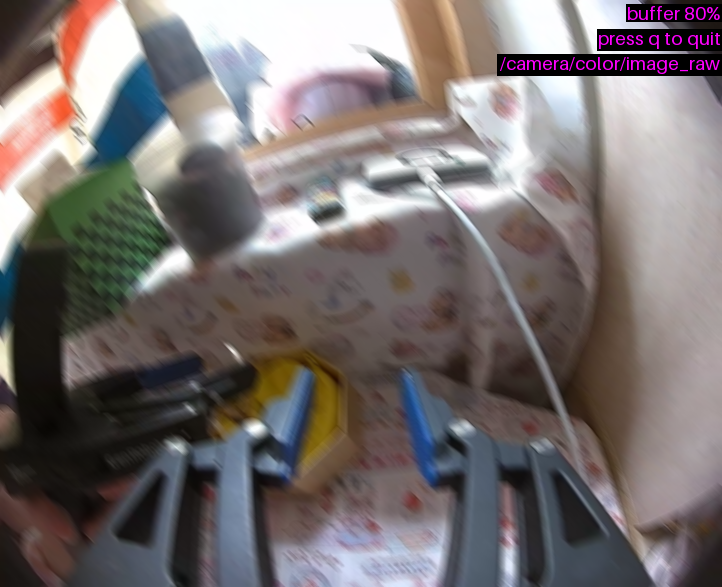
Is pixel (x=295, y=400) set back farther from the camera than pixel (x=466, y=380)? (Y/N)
N
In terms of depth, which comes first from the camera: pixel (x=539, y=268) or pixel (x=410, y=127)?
pixel (x=539, y=268)
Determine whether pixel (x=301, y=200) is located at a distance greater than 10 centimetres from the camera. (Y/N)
Y
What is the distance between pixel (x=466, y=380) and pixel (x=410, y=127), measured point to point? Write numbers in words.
twenty-five centimetres
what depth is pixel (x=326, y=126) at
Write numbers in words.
twenty-six centimetres
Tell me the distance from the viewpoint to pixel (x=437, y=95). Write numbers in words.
twenty-three centimetres
